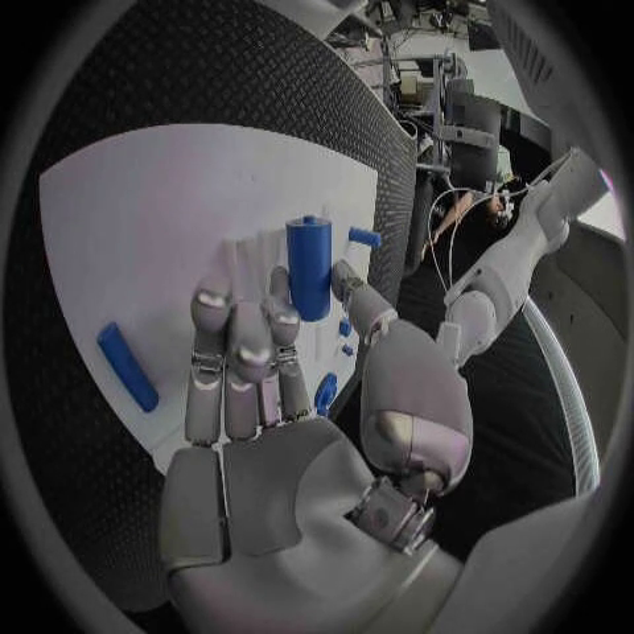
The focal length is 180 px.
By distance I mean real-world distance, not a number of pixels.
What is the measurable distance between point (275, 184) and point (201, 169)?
61 millimetres

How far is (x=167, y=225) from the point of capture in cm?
7.9

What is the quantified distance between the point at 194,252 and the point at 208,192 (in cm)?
3.3

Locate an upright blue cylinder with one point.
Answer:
(307, 264)

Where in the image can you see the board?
[159, 198]

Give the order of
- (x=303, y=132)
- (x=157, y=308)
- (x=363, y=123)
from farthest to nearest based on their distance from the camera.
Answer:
1. (x=363, y=123)
2. (x=303, y=132)
3. (x=157, y=308)

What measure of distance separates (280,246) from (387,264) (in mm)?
384

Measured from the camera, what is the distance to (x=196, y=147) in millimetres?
76

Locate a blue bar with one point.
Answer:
[127,366]

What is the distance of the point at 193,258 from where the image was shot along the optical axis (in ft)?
0.32

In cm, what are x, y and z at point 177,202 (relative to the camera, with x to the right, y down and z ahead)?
(-8.1, -5.4, 8.0)

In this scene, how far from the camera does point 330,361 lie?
310mm

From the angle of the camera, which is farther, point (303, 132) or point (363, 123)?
point (363, 123)

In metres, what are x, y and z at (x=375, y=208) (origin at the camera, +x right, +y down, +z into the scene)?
(0.119, -0.163, 0.298)

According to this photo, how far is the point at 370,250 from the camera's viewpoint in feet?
1.05

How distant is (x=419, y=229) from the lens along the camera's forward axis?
1.19m

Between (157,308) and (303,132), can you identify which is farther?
(303,132)

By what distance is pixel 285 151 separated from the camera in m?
0.12

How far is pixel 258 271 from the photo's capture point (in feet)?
0.46

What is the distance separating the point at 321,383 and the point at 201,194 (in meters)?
0.28
